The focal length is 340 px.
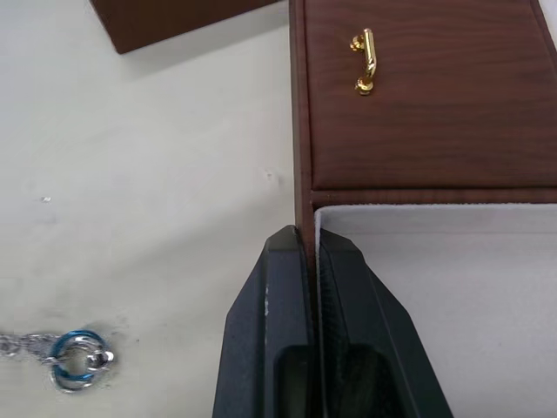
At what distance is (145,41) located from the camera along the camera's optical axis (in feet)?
0.66

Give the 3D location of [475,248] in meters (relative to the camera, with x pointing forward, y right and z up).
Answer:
(0.104, 0.062, -0.012)

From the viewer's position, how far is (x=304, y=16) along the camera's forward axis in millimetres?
112

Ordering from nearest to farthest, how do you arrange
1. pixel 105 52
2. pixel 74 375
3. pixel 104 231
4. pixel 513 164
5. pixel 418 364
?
pixel 418 364, pixel 513 164, pixel 74 375, pixel 104 231, pixel 105 52

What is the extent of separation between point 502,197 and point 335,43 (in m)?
0.07

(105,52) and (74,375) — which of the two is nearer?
(74,375)

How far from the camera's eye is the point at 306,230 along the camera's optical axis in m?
0.08

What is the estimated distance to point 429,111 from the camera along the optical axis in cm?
9.8

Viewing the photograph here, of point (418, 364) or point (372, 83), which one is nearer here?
point (418, 364)

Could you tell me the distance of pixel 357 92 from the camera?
0.326ft

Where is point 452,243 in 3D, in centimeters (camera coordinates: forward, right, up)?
(10.4, 5.5, -1.0)

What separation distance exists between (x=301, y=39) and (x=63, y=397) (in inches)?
6.17

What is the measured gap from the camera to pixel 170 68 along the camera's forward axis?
19.5 centimetres

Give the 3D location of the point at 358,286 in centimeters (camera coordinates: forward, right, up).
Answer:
(6.8, 1.6, -1.5)

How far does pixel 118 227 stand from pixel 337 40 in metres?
0.12

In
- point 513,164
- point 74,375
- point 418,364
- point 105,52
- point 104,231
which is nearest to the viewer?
point 418,364

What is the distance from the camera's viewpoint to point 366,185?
0.288 feet

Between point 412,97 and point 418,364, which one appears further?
point 412,97

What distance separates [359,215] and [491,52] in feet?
0.24

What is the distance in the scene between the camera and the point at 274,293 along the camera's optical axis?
65 millimetres

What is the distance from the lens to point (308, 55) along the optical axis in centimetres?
10.5
